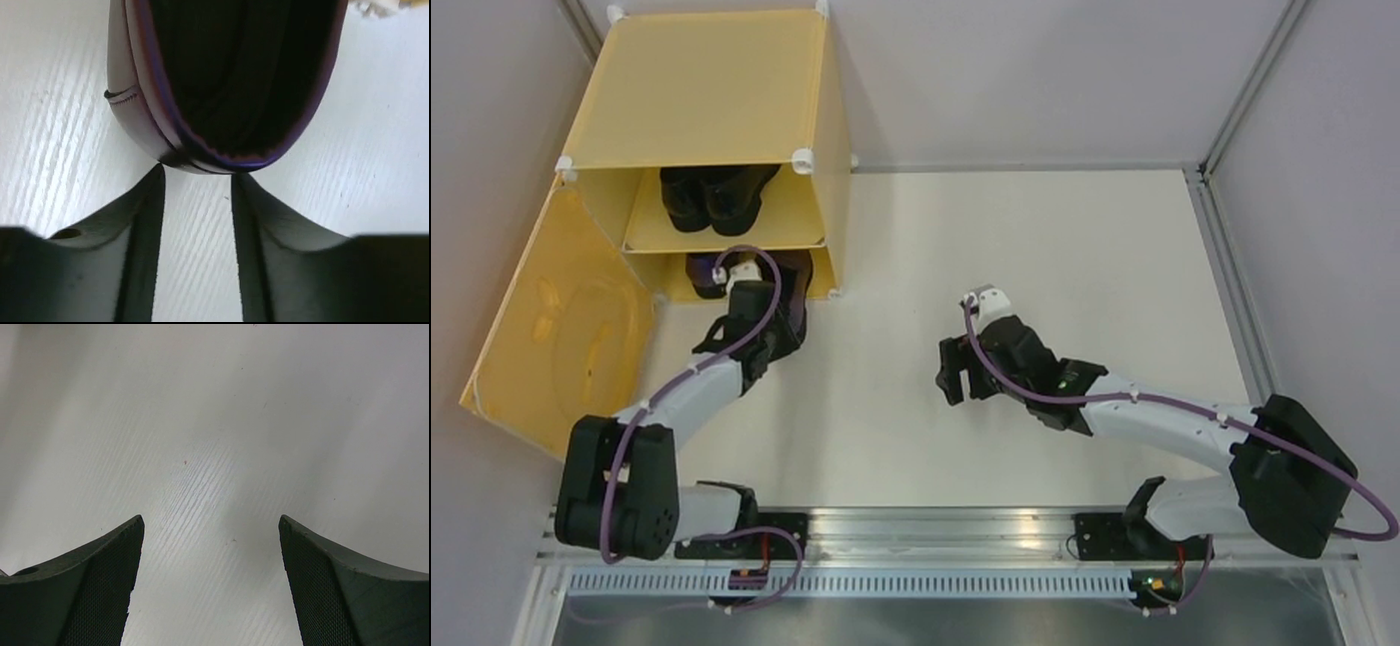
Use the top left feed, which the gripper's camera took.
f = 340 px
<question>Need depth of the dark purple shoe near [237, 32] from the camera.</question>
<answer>I'd say 15.8 cm.</answer>
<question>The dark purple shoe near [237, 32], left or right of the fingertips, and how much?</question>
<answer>Roughly 1.9 cm right.</answer>
